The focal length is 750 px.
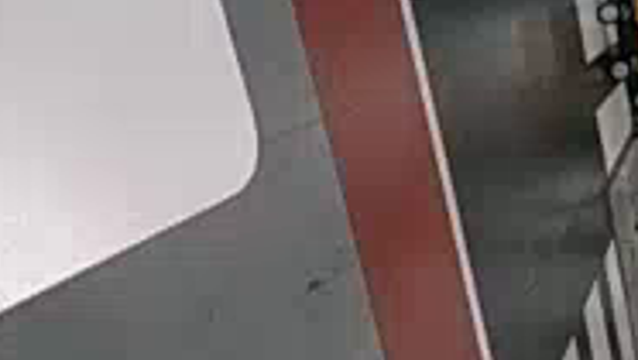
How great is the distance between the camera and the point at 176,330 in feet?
5.047

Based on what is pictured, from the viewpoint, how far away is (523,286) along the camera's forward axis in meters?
3.801

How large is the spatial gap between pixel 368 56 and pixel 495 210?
1.323 m

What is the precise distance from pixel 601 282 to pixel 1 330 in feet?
16.381

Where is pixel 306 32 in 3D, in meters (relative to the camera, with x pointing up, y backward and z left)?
(0.434, -2.257, 0.042)

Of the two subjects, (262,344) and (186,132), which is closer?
(186,132)

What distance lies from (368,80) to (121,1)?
88.30 inches

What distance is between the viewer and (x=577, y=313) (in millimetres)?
4715

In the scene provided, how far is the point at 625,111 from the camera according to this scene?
775.6 cm

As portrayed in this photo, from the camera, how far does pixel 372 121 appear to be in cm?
255.3

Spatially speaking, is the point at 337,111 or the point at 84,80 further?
the point at 337,111

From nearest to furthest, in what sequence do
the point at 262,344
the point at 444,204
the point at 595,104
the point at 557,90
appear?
the point at 262,344 → the point at 444,204 → the point at 557,90 → the point at 595,104

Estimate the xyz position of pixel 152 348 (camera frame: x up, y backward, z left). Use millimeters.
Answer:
(-341, -1469, 339)

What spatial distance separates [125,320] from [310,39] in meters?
1.147

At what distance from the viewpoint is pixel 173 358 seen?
59.75 inches

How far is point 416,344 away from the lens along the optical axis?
2.603 m

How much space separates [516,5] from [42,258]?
4.529 meters

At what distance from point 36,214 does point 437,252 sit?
105.29 inches

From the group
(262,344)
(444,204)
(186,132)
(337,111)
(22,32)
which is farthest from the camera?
(444,204)

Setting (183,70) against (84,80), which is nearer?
(84,80)

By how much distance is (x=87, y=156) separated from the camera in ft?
1.095

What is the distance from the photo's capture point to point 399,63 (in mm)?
2856

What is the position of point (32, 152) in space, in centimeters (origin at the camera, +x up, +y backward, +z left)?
(1.2, -30.7, 12.1)
